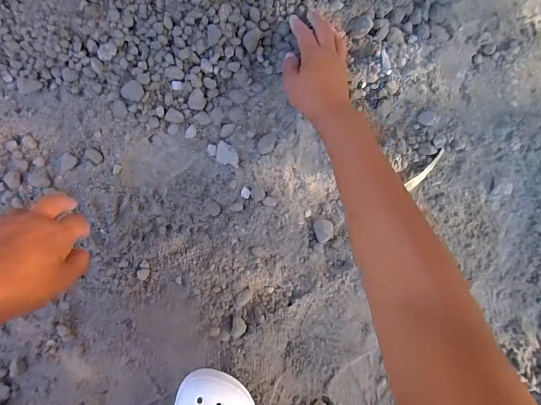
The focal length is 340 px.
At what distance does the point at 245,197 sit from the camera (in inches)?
18.32

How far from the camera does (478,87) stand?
54.9 centimetres

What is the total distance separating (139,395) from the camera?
0.424 metres

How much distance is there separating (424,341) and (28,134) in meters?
0.473

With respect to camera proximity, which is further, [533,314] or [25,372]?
[533,314]

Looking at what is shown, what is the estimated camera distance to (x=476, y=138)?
553mm

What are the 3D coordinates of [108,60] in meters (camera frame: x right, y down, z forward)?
(-0.201, -0.176, 0.407)

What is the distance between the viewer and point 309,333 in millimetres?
492

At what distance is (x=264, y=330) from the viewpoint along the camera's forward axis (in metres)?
0.463

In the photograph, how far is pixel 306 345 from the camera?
489mm

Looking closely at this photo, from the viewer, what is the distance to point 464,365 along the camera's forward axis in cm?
22.8

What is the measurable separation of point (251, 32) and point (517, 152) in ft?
1.515

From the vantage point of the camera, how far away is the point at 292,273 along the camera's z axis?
0.485 meters

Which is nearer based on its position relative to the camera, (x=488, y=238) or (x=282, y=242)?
(x=282, y=242)

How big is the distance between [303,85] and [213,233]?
0.729ft

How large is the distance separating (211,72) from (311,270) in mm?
304

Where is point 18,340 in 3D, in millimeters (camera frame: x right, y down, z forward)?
(-318, 175, 406)

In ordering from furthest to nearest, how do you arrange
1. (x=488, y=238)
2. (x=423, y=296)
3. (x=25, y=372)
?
(x=488, y=238)
(x=25, y=372)
(x=423, y=296)

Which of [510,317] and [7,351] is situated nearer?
[7,351]

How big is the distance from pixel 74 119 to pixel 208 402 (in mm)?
383

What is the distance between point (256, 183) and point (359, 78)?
21.6 centimetres

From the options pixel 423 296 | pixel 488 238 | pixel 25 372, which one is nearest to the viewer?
pixel 423 296

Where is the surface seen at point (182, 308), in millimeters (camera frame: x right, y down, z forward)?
(-117, 141, 443)
